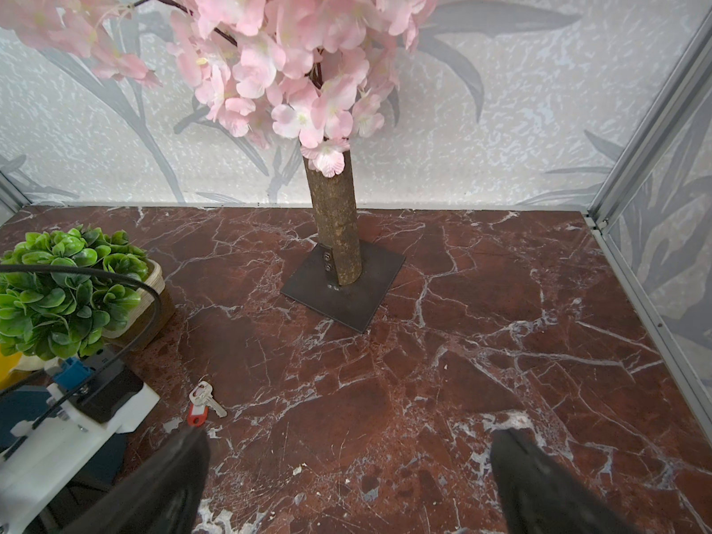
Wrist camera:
- closer to viewer the spot at x=622, y=71 vs the spot at x=105, y=169: the spot at x=622, y=71
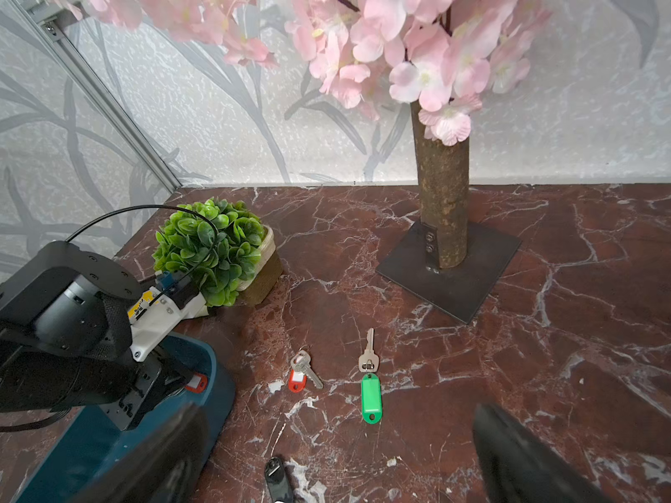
- closer to viewer the spot at x=240, y=330 vs the spot at x=490, y=424: the spot at x=490, y=424
